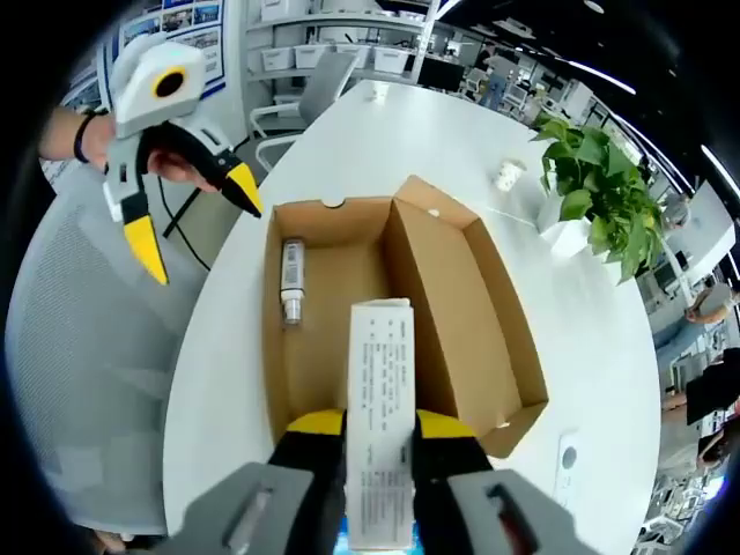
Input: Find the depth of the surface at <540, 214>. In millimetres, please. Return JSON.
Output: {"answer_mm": 470}
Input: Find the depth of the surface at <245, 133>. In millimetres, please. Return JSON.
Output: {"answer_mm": 1605}
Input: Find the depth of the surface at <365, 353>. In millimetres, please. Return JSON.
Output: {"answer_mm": 99}
